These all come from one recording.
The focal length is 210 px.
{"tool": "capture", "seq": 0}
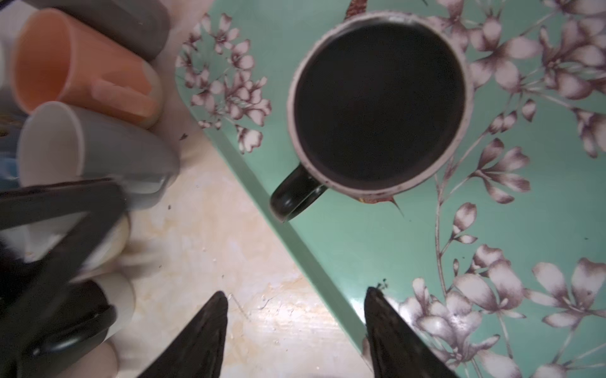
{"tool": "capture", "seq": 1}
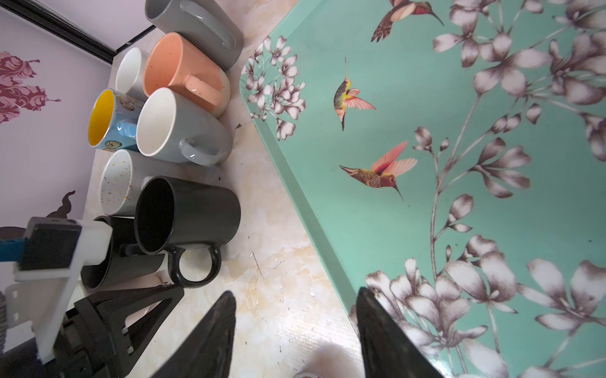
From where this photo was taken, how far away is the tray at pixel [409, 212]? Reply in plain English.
About 195 millimetres.
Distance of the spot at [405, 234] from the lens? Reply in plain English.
Roughly 195 millimetres from the viewpoint.
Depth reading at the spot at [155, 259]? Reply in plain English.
310 millimetres from the camera.
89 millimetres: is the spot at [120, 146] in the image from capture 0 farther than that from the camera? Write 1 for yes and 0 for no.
1
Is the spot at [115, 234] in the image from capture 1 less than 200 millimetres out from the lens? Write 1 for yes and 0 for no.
0
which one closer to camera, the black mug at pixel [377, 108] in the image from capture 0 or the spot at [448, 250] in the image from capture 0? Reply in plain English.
The black mug at pixel [377, 108] in the image from capture 0, by the look of it.
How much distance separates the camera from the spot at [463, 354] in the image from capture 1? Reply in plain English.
About 164 millimetres.
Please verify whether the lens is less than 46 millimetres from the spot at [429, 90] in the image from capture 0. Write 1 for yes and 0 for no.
0
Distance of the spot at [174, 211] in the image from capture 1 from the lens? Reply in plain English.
Depth: 218 millimetres.
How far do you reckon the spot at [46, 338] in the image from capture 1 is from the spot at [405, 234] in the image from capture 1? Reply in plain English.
Around 289 millimetres, point to point.
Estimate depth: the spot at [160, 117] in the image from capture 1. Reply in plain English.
The camera is 264 millimetres from the spot at [160, 117] in the image from capture 1.
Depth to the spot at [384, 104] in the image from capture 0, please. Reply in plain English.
Looks like 101 millimetres.
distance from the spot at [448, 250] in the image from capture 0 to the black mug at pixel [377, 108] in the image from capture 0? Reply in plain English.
About 136 millimetres.
